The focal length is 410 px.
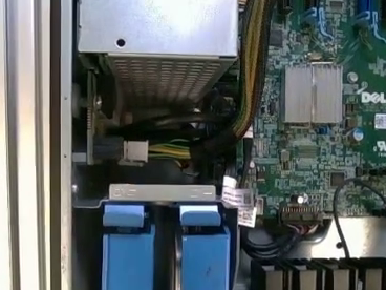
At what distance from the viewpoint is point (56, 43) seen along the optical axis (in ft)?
0.505

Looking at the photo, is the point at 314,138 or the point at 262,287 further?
the point at 314,138

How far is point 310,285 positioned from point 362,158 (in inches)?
4.95

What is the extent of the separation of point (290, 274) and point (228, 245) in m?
0.086

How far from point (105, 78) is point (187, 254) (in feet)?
0.290

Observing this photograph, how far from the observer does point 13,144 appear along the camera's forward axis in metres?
0.318

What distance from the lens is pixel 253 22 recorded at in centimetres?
23.2

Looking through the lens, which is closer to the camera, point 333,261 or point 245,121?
point 245,121

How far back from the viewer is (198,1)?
0.165 metres

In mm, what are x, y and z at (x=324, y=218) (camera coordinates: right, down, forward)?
(101, 57, 316)

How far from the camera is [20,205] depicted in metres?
0.318

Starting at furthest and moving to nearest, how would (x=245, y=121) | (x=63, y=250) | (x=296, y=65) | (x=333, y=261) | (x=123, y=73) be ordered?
(x=296, y=65) > (x=333, y=261) > (x=245, y=121) > (x=123, y=73) > (x=63, y=250)

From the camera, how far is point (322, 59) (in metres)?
0.320

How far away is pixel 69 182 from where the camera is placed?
0.500ft

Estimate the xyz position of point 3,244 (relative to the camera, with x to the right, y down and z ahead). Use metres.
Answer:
(-0.150, 0.078, 0.315)

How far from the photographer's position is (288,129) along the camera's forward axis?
31.5 cm

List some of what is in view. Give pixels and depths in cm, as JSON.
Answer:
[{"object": "blue-framed silver disk", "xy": [205, 261], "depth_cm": 17.0}]

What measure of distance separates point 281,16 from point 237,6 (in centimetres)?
16.4
